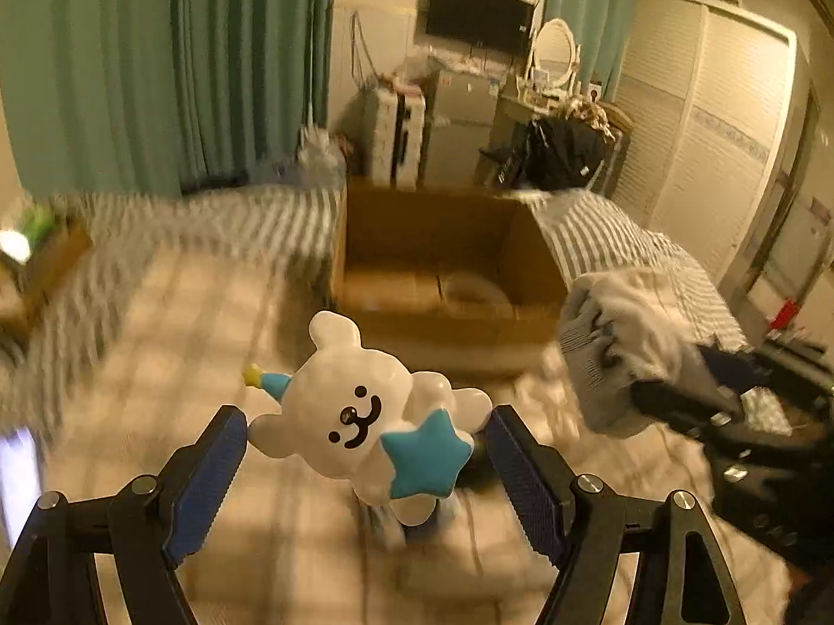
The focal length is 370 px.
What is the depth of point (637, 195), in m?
2.09
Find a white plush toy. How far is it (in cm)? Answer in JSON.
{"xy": [364, 420], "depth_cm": 10.1}
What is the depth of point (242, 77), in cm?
178.2
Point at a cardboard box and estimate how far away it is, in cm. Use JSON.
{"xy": [400, 243], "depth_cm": 45.7}
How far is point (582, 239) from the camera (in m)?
0.46
